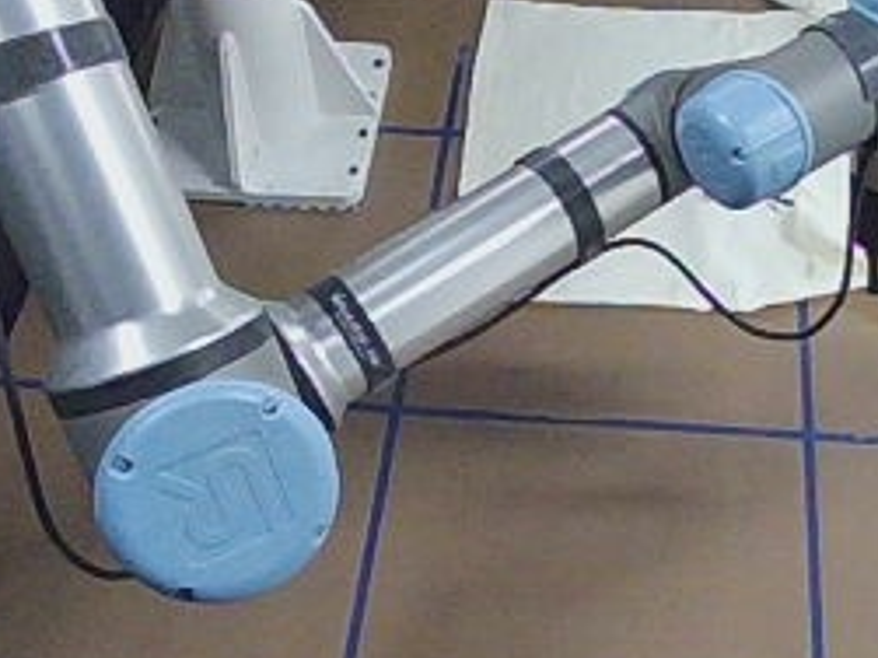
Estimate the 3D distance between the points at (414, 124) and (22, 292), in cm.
46.7
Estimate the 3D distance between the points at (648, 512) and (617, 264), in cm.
30.8
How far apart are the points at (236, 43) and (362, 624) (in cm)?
62.5
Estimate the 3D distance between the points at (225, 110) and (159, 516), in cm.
88.5
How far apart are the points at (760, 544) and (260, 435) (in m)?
0.64
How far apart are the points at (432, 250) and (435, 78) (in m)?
0.79
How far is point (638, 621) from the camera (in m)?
1.12
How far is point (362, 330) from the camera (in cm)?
79.7
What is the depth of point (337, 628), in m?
1.12
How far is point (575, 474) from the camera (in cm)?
121.4
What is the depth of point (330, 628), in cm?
111.8
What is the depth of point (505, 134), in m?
1.47
